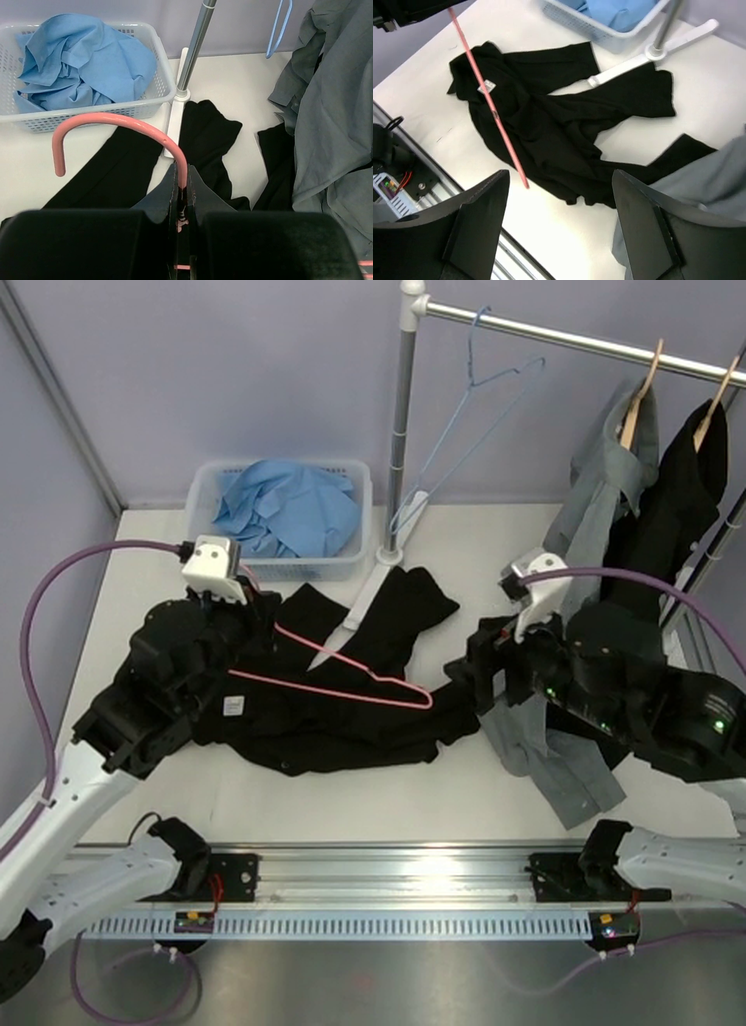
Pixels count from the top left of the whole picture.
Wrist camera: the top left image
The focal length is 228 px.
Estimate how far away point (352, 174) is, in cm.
39.9
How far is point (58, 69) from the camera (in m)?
0.439
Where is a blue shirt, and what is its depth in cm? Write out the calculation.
Pixel: (81, 64)
Edge pixels: (23, 65), (152, 52)
Span in the image = √((152 - 23)² + (65 - 52)²) = 130 px
True span ≈ 24.9 cm
Distance = focal length × true span / span in the image = 228 × 24.9 / 130 = 43.7 cm
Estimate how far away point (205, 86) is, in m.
0.648
